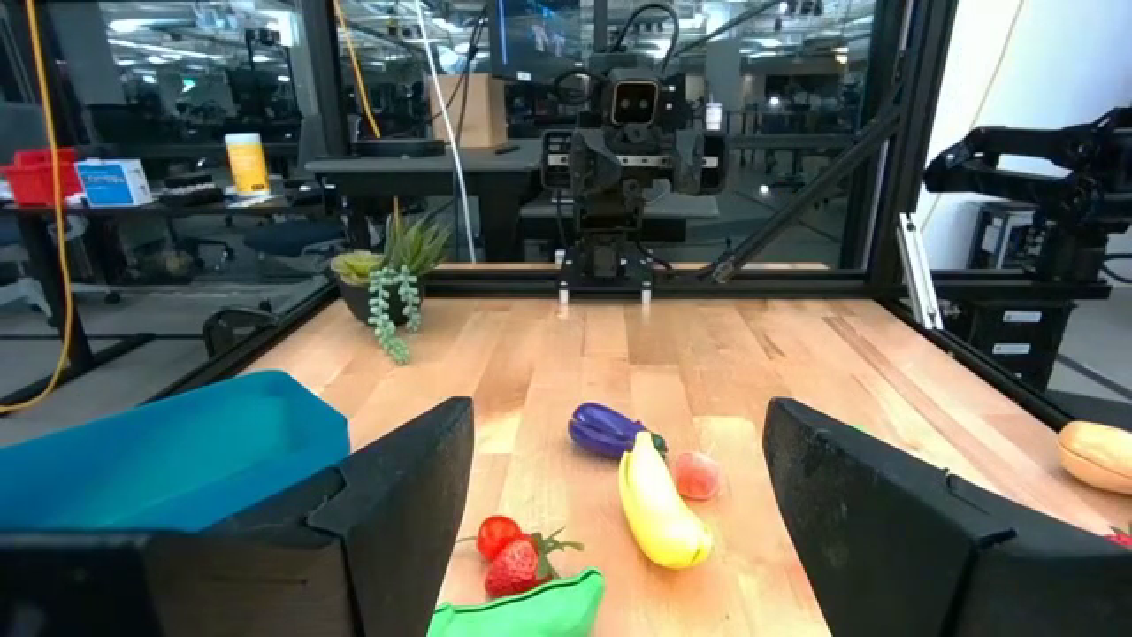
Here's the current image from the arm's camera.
the banana near (x=669, y=531) grasp width (cm) = 3.1
